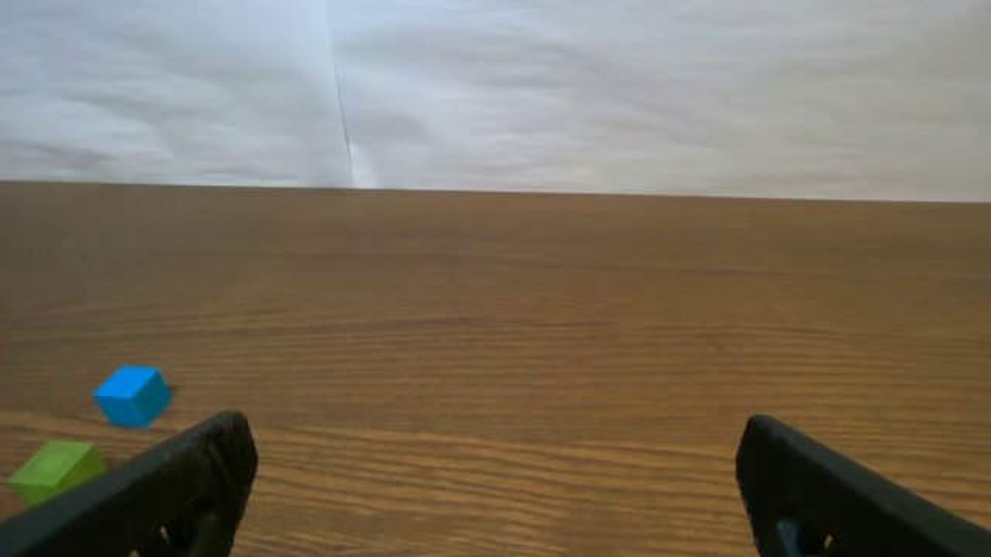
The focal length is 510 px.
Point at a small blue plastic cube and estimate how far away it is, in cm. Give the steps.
Position in the image: (132, 395)
Endpoints: (115, 375), (154, 419)
Size in pixels = sqrt((154 - 115)**2 + (419 - 375)**2) = 59 px
Physical size ~ 3.7 cm
Distance = focal length * physical size / size in pixels = 510 * 3.7 / 59 = 32.0 cm
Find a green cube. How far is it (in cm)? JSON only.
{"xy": [67, 463], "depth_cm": 26.4}
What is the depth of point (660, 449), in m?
0.307
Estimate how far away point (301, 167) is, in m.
0.643
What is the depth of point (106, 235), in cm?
54.6
